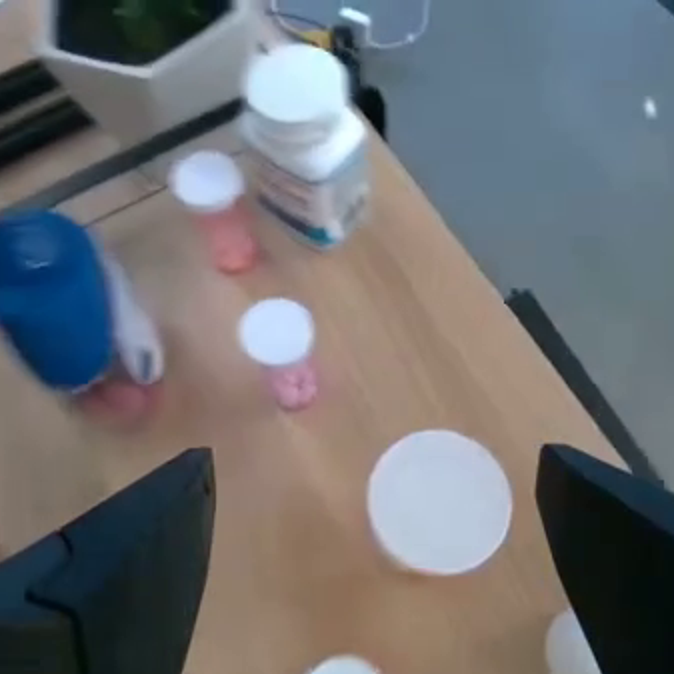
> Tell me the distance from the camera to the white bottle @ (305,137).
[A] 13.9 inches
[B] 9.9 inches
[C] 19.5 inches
[B] 9.9 inches
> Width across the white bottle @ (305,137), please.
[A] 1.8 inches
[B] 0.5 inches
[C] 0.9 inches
[A] 1.8 inches
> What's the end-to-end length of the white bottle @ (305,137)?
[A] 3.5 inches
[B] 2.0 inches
[A] 3.5 inches
